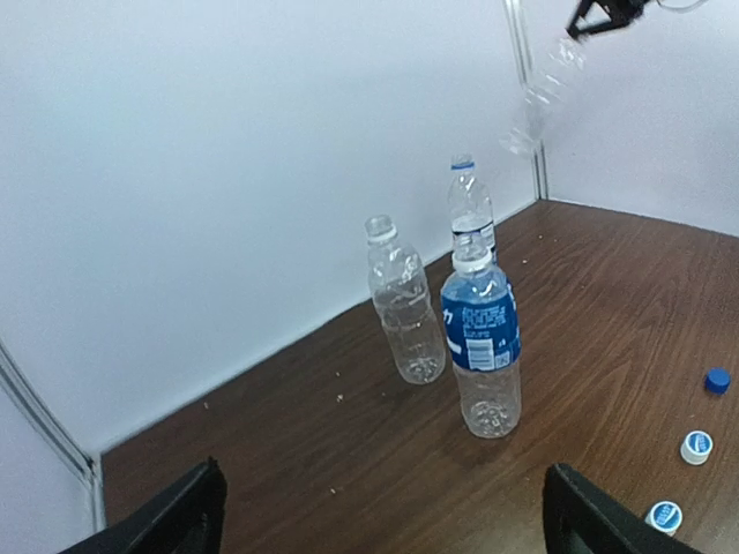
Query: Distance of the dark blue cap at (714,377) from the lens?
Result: The depth is 31.4 centimeters.
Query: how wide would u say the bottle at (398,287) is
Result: Something like 6.0 centimeters.
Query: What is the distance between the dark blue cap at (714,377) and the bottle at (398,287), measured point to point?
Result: Looks like 37.7 centimeters.
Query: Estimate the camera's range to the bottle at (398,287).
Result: 39.9 centimeters, roughly.
